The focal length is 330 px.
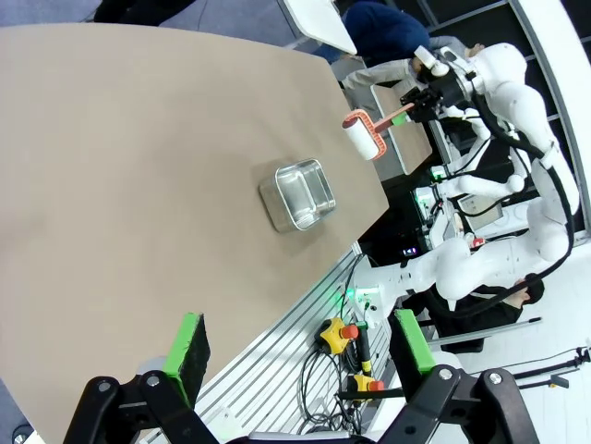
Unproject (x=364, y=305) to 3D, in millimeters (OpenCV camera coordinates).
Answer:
(234, 263, 1089)

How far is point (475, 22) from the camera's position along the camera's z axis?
2.976 meters

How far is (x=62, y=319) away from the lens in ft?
1.006

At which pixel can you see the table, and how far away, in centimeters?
[120,186], 41.2 centimeters

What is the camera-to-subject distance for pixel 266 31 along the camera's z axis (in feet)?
8.079

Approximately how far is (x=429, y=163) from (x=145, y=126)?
3.050m

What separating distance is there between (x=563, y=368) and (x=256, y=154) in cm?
89.7

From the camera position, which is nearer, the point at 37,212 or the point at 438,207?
the point at 37,212

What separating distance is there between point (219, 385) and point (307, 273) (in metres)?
0.295

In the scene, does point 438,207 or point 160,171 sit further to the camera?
point 438,207

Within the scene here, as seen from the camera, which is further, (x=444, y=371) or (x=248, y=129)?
(x=248, y=129)

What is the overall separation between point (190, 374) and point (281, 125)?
28.00 inches

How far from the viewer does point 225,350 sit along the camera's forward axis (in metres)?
0.481

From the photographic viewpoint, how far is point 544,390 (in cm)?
186.1

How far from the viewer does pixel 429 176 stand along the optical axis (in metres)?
2.343

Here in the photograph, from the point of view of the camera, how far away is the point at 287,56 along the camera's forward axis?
89.1 centimetres

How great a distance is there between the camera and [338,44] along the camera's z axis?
4.383 feet

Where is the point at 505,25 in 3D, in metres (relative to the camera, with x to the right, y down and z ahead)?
(2.441, -2.329, 2.814)
